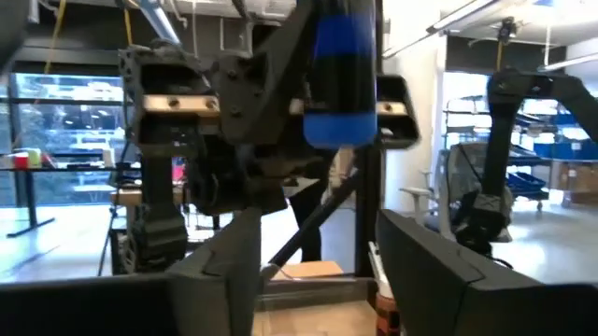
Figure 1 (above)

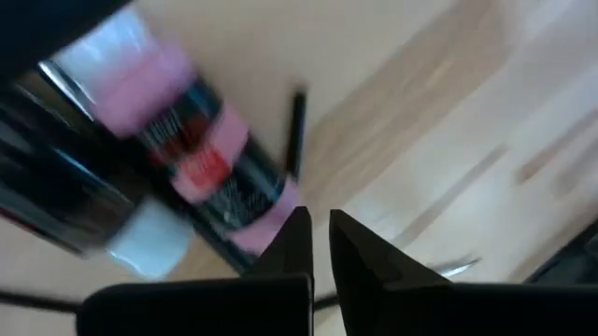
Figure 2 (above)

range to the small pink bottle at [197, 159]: 0.1 m
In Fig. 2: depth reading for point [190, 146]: 0.1 m
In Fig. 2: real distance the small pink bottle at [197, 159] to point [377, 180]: 0.1 m
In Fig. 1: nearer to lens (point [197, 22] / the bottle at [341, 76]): the bottle at [341, 76]
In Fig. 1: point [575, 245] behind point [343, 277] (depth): 2.5 m
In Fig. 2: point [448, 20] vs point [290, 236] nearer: point [290, 236]
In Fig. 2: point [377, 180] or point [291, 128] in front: point [291, 128]
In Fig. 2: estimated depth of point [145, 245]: 0.1 m
